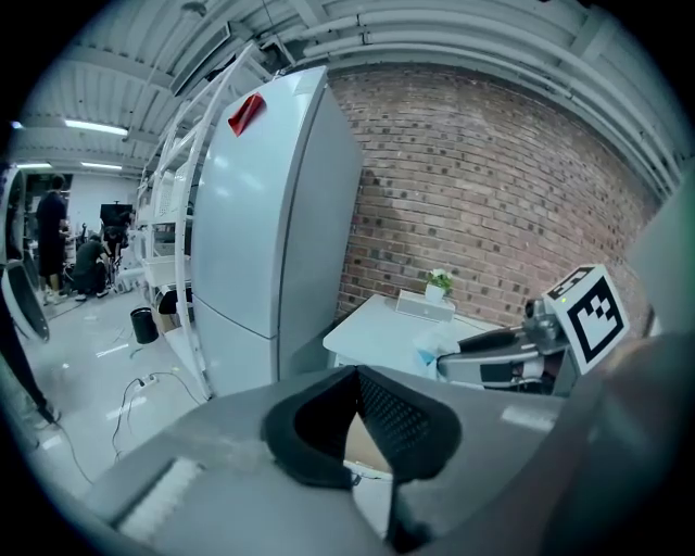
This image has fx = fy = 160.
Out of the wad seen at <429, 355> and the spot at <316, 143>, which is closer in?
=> The wad seen at <429, 355>
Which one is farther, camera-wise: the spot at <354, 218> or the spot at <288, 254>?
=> The spot at <354, 218>
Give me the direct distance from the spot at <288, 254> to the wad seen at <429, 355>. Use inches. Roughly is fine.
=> 16 inches
